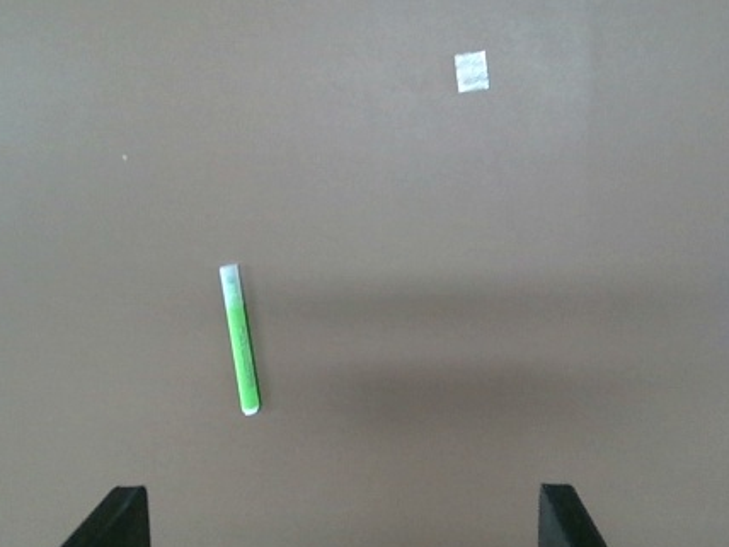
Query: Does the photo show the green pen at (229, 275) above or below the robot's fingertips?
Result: above
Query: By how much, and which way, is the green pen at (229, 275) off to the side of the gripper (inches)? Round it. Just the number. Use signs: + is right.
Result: -5
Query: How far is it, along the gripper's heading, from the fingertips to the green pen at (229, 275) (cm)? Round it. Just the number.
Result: 40
